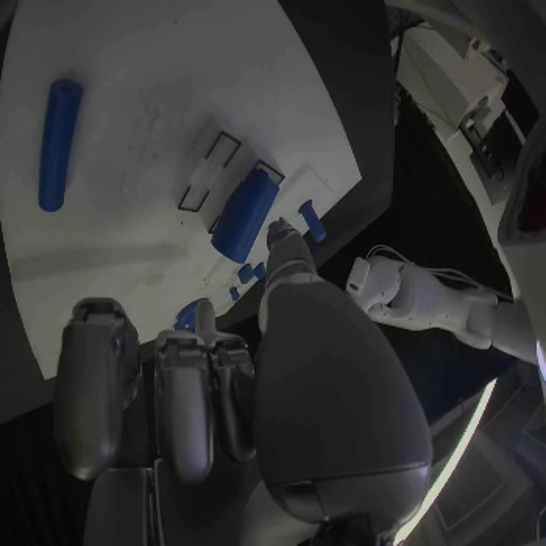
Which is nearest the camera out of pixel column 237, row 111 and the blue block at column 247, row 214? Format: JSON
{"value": "pixel column 237, row 111"}
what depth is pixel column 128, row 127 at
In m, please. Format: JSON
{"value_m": 0.088}
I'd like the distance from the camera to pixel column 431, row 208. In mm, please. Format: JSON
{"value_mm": 1041}
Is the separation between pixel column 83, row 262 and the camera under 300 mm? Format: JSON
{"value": true}
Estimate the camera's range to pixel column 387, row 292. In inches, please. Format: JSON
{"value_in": 15.0}
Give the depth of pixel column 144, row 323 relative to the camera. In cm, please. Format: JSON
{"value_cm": 25.6}
